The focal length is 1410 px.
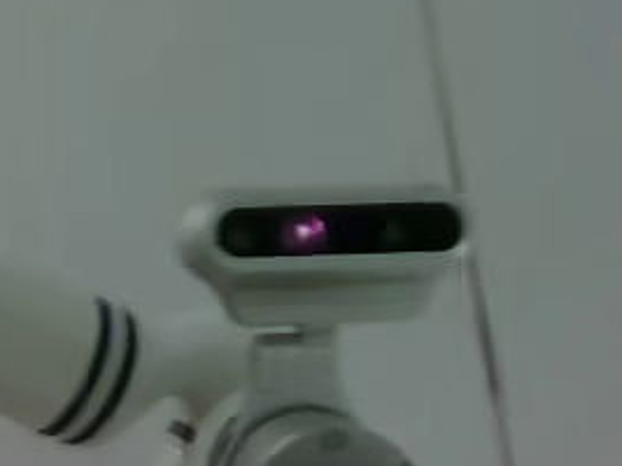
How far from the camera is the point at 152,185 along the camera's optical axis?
787 millimetres

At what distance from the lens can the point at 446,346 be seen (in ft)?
2.618

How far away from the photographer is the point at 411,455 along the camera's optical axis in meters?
0.797

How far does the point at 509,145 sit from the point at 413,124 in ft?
0.182

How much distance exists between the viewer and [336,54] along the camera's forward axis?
0.796m

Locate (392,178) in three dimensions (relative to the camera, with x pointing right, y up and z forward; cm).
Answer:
(4.6, 3.1, 79.4)

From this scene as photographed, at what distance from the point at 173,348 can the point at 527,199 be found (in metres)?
0.319

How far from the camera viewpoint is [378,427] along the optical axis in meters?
0.796

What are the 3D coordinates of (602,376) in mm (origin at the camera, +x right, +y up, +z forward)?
(162, -80, 803)

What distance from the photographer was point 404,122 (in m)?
0.797

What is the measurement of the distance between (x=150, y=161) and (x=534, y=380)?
9.74 inches

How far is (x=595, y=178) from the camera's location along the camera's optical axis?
805 millimetres

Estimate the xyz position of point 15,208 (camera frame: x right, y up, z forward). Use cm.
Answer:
(-16.5, 1.4, 78.1)

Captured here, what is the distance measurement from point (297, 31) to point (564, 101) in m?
0.157

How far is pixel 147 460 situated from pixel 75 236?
0.133m

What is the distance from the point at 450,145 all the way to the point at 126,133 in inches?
7.20

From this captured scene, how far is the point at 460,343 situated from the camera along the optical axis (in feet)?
2.619

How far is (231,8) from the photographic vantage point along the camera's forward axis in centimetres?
79.2
